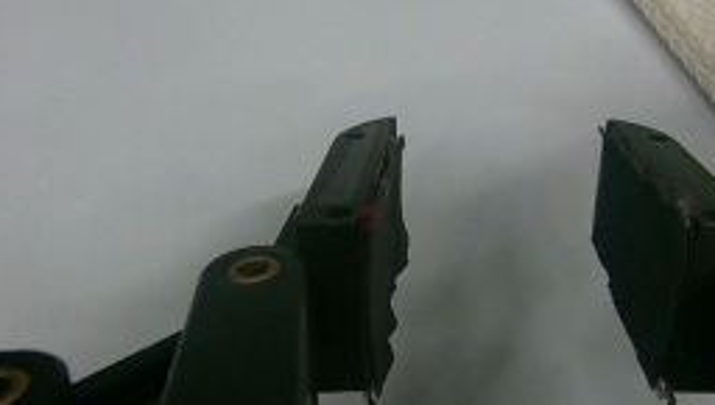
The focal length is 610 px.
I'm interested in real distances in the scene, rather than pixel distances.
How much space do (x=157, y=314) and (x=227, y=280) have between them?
62mm

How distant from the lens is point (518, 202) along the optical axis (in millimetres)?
137

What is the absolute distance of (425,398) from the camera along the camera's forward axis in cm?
12.0

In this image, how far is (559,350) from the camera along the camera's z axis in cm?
12.2

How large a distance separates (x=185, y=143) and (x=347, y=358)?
84 millimetres

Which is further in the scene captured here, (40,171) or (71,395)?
(40,171)

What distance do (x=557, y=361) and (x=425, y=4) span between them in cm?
10.0

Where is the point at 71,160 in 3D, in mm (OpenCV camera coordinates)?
(-63, -10, 146)

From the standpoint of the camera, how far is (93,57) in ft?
0.52

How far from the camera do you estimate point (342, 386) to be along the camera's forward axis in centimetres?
8.2

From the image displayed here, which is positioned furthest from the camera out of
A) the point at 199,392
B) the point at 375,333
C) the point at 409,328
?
the point at 409,328

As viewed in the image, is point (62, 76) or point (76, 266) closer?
point (76, 266)

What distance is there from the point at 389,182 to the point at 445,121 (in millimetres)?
61

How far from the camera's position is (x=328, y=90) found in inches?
6.00

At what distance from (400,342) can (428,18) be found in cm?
8.8

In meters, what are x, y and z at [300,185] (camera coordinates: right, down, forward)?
(-0.012, -0.004, 0.141)

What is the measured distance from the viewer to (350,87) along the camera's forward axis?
15.3 centimetres

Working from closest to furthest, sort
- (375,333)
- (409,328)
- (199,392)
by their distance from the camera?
(199,392), (375,333), (409,328)

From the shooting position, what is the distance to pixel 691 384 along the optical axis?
75 mm

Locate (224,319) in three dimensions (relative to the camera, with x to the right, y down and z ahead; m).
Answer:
(-0.013, 0.012, 0.067)

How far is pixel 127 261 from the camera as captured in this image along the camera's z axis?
135mm

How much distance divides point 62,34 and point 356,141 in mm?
105

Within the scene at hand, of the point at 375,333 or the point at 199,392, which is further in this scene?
the point at 375,333
